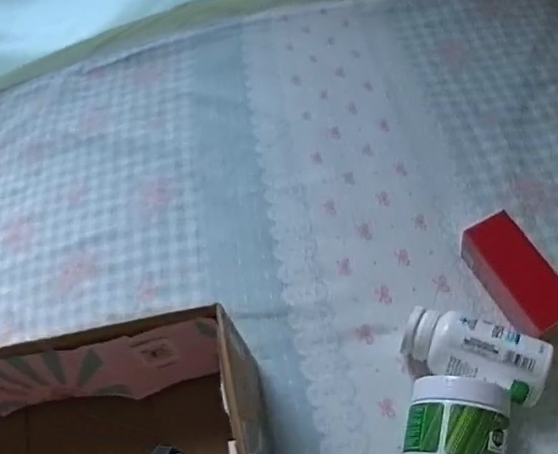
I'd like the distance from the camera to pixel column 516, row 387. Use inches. around 12.1 inches
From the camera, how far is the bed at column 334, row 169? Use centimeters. around 47.8 centimeters
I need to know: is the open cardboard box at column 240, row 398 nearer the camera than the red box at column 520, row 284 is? yes
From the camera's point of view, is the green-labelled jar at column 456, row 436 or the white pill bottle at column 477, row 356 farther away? the white pill bottle
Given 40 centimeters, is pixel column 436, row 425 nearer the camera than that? yes
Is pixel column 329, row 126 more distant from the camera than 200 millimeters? yes
